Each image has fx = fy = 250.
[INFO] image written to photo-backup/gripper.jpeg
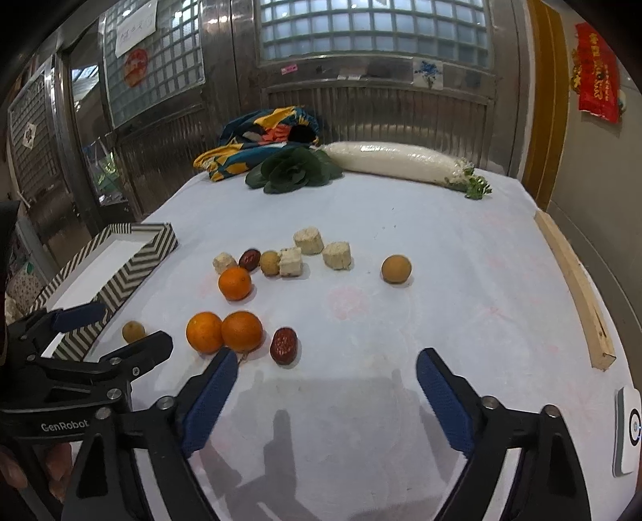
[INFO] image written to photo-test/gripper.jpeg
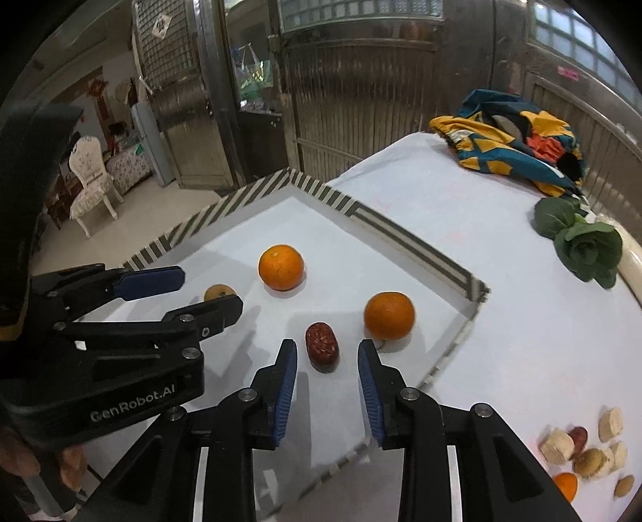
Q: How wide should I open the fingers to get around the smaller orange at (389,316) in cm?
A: 3.3
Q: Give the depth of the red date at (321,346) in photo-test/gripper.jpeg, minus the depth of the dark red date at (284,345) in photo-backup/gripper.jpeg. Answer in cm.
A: -2.8
